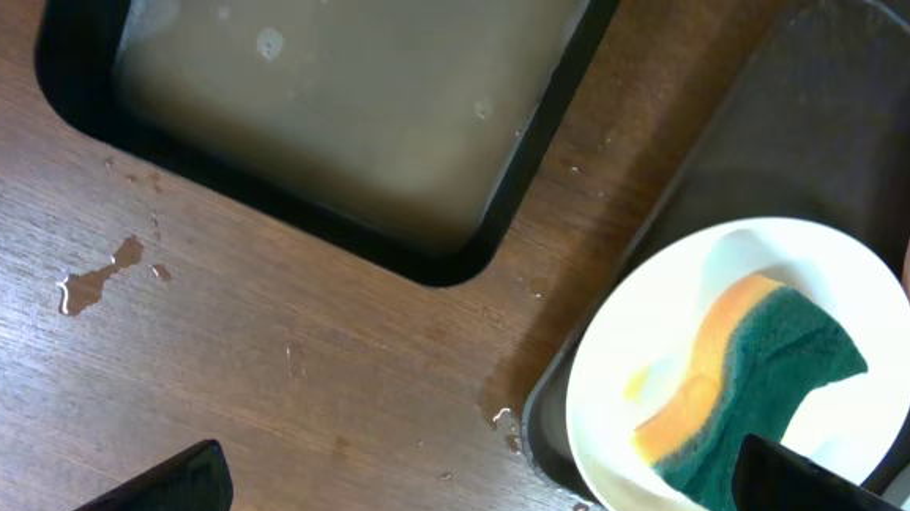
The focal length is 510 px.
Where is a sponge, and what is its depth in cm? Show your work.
Location: (773, 352)
Edges: (668, 484), (815, 306)
Span in the image = sqrt((815 - 668)**2 + (484 - 306)**2) = 231 px
Physical span ~ 11.2 cm
Distance from the camera = focal length * physical span / span in the image = 510 * 11.2 / 231 = 24.7 cm
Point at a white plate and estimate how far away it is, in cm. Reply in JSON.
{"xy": [639, 333], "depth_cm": 27.3}
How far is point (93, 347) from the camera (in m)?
0.258
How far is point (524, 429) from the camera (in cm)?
27.6
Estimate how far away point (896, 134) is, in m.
0.259
